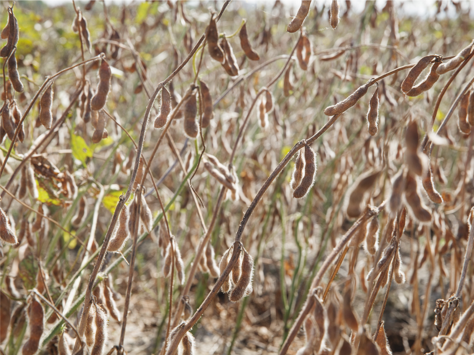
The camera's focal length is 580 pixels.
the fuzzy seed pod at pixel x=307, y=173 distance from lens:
48 centimetres
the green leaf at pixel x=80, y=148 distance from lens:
68 centimetres
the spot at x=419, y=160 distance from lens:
38 centimetres
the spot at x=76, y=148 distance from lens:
68 centimetres
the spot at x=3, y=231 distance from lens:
51 centimetres
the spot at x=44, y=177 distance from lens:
67 centimetres
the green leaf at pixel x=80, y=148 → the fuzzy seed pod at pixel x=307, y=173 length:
31 centimetres
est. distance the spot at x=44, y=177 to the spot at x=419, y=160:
45 centimetres
